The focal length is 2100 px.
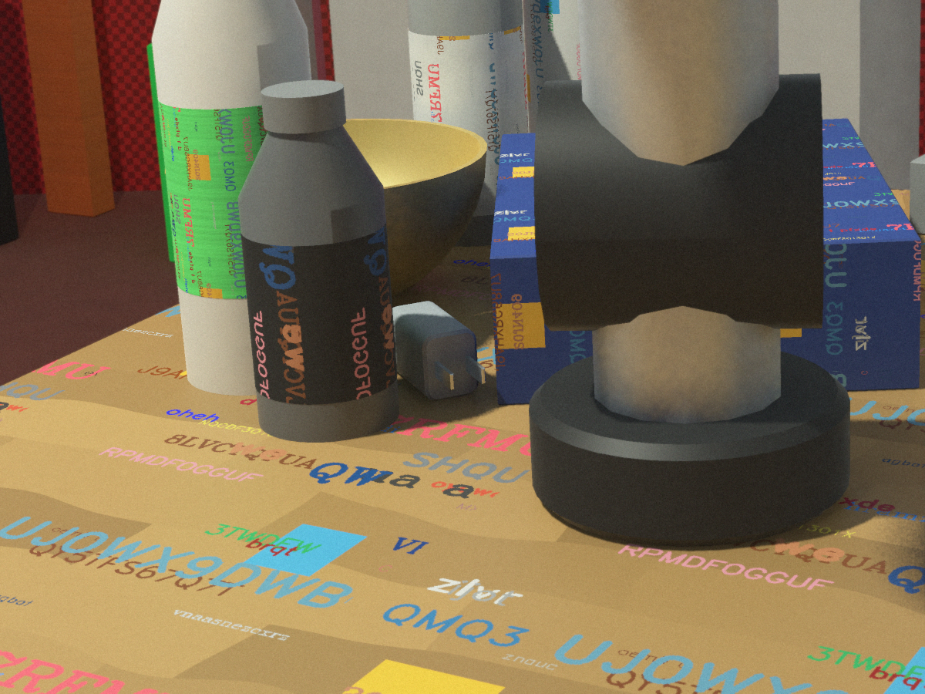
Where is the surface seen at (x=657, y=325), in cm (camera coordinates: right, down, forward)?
(6.2, -0.7, 66.8)

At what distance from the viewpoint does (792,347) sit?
2.588 ft

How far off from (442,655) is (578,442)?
9.7 centimetres

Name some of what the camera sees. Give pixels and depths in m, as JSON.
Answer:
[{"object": "bottle", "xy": [317, 273], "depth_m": 0.755}]

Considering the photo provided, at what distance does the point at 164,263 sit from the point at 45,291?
0.240 meters

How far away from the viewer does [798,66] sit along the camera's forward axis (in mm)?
2524

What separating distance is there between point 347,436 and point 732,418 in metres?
0.163

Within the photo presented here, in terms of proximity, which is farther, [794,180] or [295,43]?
[295,43]

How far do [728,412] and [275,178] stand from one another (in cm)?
18.9

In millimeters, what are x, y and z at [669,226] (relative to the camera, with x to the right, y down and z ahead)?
(64, -37, 647)

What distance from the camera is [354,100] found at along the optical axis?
2.878 m

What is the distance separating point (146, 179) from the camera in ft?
14.577

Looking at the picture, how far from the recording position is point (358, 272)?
2.494 feet

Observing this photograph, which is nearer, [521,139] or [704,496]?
[704,496]

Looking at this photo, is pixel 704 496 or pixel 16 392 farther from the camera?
pixel 16 392

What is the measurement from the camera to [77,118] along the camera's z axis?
4198 millimetres

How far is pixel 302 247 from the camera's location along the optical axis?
75.2cm

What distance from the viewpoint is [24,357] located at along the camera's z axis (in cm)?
343.9
